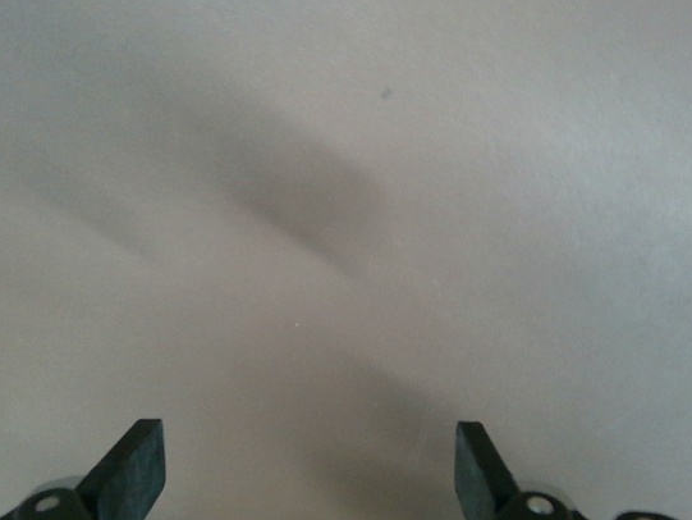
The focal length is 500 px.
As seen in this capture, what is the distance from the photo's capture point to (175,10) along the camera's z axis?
0.210m

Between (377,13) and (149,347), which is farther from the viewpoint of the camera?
(149,347)

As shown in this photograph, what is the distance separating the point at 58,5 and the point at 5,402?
0.765ft

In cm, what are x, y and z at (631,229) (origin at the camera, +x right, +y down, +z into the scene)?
(13.0, -1.4, 22.5)

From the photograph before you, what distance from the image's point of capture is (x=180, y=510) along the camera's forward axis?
0.321 meters

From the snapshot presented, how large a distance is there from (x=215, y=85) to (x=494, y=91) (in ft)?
0.398

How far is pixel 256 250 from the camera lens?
247 millimetres

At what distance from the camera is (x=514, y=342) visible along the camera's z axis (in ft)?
0.826

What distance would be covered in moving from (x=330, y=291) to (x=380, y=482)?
128mm

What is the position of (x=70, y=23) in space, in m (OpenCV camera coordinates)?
(-0.121, -0.104, 0.216)

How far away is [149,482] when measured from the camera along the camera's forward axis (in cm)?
13.9

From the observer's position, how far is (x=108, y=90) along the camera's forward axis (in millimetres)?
225

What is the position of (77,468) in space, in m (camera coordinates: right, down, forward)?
(-0.173, 0.134, 0.315)

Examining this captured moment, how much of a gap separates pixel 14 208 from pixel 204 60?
12.9cm

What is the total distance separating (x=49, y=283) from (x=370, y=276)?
175 mm

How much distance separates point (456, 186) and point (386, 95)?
2.00 inches

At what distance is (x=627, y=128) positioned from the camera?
0.209m

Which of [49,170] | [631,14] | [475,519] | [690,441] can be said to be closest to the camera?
[475,519]

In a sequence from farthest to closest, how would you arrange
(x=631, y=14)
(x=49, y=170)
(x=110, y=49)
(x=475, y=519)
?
(x=49, y=170)
(x=110, y=49)
(x=631, y=14)
(x=475, y=519)

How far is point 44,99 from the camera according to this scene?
0.752 ft

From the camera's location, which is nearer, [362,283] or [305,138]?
[305,138]

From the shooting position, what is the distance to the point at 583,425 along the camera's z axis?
0.873 ft

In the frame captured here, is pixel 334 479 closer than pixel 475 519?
No
